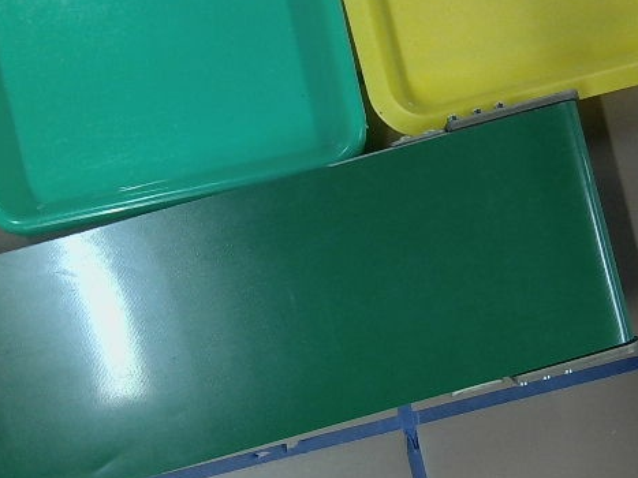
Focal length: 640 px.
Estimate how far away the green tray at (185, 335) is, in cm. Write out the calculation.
Physical span ≈ 14.5 cm
Edge pixels: (240, 190), (305, 430)
Span in the image = √((305 - 240)² + (430 - 190)²) = 249 px
Distance = focal length × physical span / span in the image = 640 × 14.5 / 249 = 37.3 cm
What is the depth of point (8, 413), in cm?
37.0
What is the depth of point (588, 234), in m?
0.376
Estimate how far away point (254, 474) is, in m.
0.453
